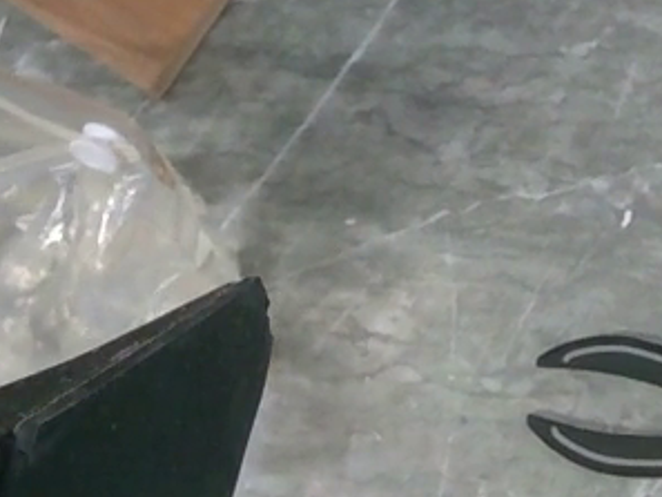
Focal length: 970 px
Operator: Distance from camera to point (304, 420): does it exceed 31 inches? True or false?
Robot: false
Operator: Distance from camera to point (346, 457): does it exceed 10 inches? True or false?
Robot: true
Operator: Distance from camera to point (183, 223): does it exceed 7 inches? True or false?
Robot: true
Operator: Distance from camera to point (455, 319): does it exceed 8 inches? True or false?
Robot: true
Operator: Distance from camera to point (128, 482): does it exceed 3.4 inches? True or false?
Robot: true
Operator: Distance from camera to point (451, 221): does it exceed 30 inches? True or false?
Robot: false
